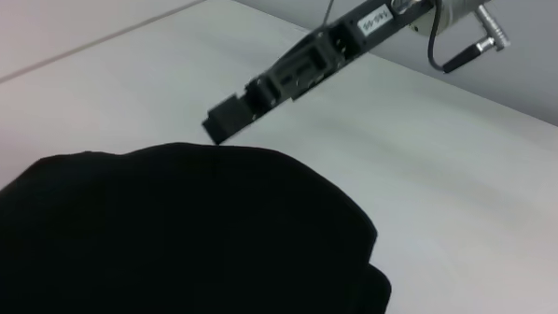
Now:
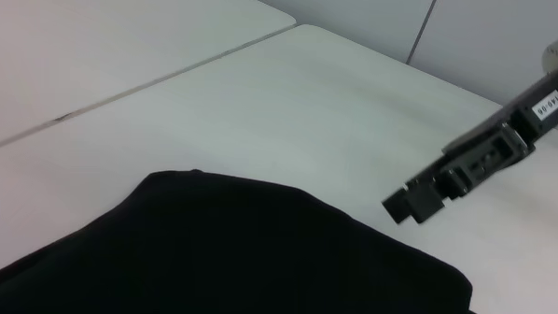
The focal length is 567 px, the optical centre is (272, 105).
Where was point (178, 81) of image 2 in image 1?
[75, 60]
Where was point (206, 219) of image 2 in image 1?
[100, 200]
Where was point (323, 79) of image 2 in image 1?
[234, 51]
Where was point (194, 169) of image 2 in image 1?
[90, 150]
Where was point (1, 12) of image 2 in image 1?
out of view
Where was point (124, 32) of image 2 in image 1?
[13, 11]
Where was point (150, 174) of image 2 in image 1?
[39, 159]
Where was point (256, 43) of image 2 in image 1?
[162, 17]
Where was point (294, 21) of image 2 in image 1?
out of view
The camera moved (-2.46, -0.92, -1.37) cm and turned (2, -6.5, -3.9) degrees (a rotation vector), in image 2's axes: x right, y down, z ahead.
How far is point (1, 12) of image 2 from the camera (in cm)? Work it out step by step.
In image 1: out of view, so can't triangulate
Estimated depth ≈ 55.4 cm
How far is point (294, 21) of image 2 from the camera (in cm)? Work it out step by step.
In image 1: out of view, so can't triangulate
Estimated depth ≈ 80.3 cm
